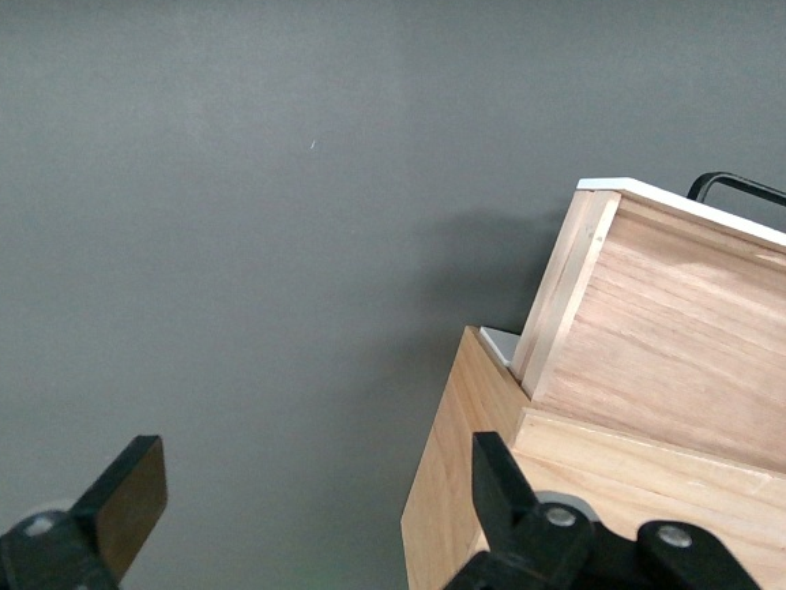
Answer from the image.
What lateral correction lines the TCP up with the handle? Right 302 mm
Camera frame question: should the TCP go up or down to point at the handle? Up
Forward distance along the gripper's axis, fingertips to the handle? 255 mm
